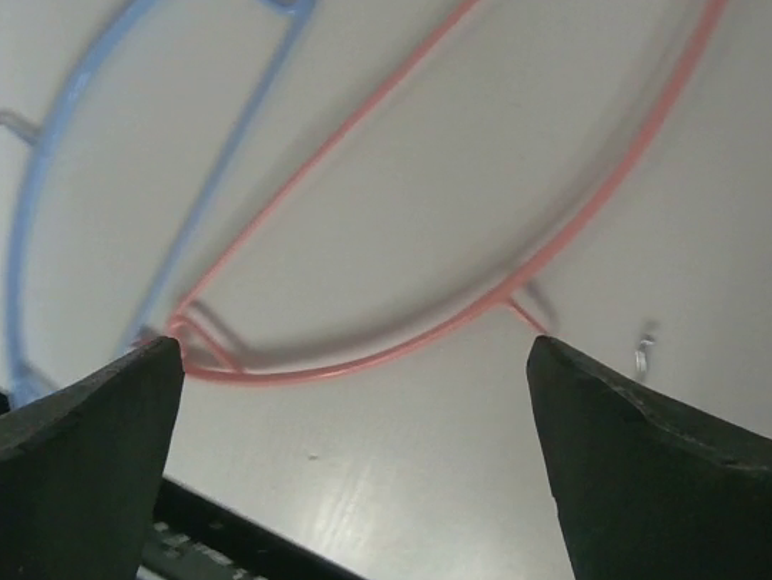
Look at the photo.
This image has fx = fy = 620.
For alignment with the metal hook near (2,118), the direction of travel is left.
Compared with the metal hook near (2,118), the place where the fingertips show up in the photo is lower.
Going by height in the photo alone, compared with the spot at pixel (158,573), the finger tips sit higher.
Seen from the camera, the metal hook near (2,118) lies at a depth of 15.2 in.
